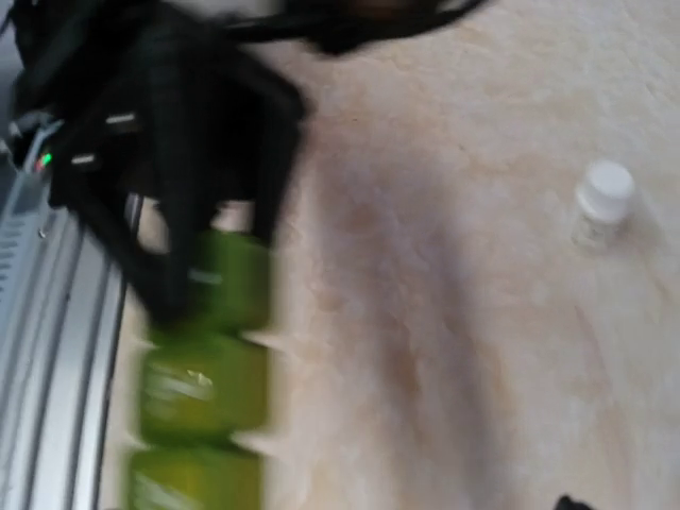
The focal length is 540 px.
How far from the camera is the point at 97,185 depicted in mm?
168

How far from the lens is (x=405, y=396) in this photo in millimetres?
302

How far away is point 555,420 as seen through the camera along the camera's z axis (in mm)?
283

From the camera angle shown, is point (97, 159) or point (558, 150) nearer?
point (97, 159)

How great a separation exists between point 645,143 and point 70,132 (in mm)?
419

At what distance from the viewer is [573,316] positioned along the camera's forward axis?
12.58 inches

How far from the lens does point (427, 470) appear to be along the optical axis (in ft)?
0.904

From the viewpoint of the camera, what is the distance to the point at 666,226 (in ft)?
1.153

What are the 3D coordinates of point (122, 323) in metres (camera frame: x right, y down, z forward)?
(-0.143, 0.046, 0.350)

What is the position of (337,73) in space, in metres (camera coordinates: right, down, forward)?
(0.002, -0.169, 0.491)

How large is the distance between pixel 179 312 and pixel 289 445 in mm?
177

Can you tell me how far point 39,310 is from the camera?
0.360 meters

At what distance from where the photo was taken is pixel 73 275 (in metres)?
0.378

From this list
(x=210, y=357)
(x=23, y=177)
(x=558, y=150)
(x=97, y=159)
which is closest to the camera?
(x=210, y=357)

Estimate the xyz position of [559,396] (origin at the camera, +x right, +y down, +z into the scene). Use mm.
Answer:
(128, 81, 290)

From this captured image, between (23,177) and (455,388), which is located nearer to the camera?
(455,388)

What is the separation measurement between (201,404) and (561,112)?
0.410 meters

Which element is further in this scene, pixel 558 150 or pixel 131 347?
pixel 558 150

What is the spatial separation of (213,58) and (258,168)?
0.128 feet

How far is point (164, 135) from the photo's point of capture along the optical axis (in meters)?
0.144

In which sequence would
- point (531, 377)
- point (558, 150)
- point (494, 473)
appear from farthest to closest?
point (558, 150)
point (531, 377)
point (494, 473)

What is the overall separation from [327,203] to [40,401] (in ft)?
0.786

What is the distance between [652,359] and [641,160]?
176mm
